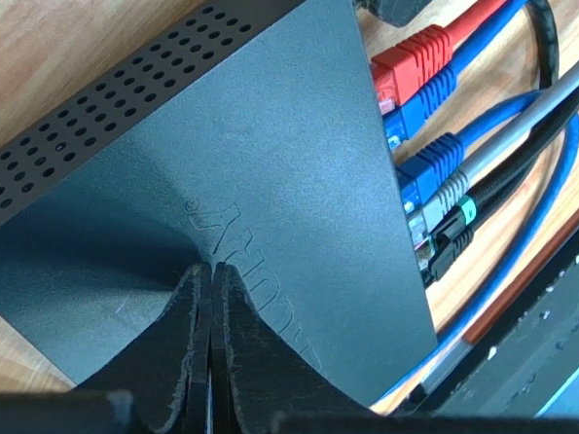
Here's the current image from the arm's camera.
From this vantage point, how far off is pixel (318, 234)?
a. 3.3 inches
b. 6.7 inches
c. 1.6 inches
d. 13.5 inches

b.

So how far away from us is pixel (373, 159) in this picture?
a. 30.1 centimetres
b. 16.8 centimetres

b.

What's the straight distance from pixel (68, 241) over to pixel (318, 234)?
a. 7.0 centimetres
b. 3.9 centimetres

a.

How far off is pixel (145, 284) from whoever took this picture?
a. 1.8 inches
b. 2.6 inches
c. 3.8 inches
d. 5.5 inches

d.

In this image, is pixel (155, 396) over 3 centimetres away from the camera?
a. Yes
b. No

a.

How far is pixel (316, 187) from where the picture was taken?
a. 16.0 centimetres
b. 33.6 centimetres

a.

